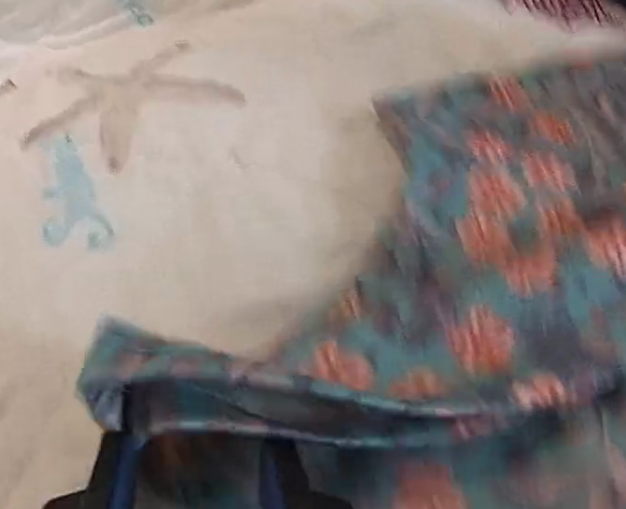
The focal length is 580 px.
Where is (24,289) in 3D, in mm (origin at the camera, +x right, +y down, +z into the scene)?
(-103, 12, 187)

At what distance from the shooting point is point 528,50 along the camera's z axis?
0.834 feet

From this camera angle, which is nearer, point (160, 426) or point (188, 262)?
point (160, 426)

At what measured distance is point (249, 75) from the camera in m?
0.26

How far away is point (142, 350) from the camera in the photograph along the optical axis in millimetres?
128

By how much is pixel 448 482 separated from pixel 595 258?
9.1 cm

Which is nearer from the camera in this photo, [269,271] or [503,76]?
[269,271]

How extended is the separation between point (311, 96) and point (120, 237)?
0.10m

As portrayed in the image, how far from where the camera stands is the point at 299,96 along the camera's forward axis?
242mm

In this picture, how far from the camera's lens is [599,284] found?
166mm

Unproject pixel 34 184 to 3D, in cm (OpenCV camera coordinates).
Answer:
(-11.8, -3.2, 22.4)

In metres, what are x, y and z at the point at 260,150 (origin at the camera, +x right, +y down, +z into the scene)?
(-0.020, -0.040, 0.221)

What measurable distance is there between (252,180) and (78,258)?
0.228ft

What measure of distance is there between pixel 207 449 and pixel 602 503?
3.91 inches

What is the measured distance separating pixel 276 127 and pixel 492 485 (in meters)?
0.16

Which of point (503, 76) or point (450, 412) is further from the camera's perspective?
point (503, 76)

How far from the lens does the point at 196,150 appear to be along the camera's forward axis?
224mm

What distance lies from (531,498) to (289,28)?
9.71 inches

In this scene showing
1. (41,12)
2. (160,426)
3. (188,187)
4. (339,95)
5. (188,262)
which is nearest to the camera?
(160,426)

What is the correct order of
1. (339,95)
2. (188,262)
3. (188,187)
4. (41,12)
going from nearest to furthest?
(188,262) < (188,187) < (339,95) < (41,12)

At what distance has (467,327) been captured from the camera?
157 mm

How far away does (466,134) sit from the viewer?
207 mm

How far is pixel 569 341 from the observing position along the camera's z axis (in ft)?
0.50
